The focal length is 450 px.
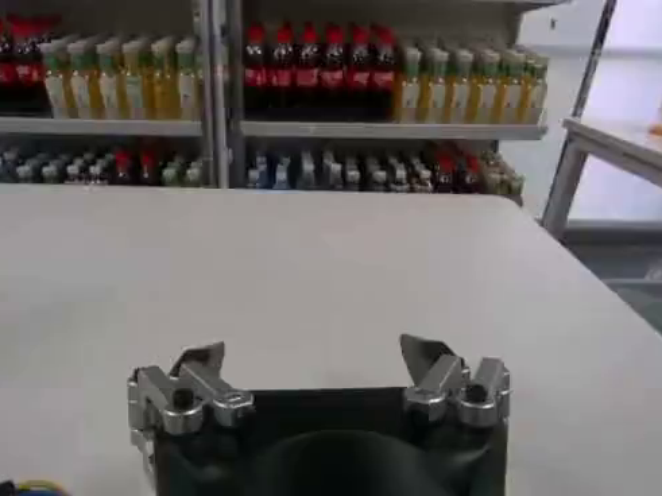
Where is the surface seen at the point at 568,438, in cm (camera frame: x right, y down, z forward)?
(14.5, 11.7, 27.9)

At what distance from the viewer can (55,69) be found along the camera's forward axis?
1180 mm

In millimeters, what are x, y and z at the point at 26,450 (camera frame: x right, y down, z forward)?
(-177, 117, 244)

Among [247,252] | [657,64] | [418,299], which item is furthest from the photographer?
[657,64]

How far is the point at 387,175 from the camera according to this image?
1433mm

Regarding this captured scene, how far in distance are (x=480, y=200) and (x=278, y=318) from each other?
379 mm

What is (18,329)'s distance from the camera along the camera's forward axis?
1.101 feet

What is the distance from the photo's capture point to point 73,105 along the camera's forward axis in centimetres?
122.3

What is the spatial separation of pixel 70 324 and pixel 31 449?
120 mm

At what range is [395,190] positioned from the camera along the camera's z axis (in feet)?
4.495

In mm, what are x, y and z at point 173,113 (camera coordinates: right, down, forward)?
(-455, -385, 1262)

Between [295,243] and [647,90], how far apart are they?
2.158 meters

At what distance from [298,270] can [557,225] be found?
1.070 m

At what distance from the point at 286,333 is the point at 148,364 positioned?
0.345ft

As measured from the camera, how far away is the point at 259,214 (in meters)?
0.551

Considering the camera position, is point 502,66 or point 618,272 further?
point 618,272

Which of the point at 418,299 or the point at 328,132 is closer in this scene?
the point at 418,299

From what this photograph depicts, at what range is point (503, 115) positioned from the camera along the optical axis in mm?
1329

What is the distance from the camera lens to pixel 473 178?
55.44 inches

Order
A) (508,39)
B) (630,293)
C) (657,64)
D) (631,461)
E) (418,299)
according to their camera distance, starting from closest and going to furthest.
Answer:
(631,461), (418,299), (630,293), (508,39), (657,64)

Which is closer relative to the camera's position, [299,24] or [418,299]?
[418,299]

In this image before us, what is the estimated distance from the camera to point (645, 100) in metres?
2.015

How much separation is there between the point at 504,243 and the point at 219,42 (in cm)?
90.7
